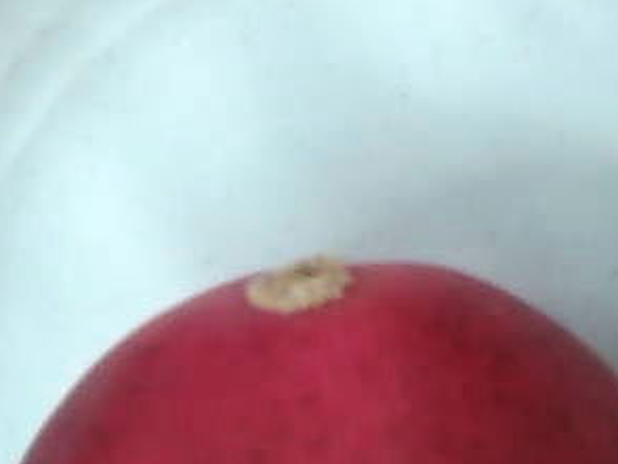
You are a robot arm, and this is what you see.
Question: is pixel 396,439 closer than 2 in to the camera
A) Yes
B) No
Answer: B) No

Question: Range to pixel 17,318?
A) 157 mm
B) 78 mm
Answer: A) 157 mm

